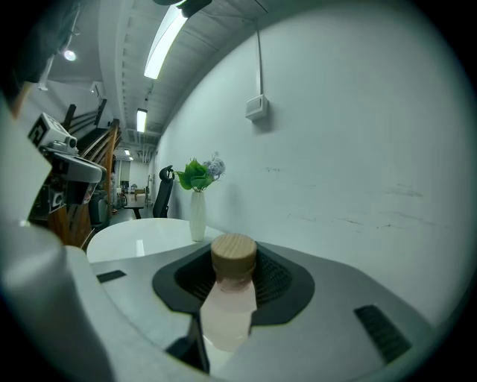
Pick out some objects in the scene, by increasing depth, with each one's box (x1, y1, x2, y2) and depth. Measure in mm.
white electrical box: [246, 94, 268, 120]; 398 mm
white vase: [189, 191, 206, 242]; 447 mm
black office chair: [153, 166, 174, 218]; 1057 mm

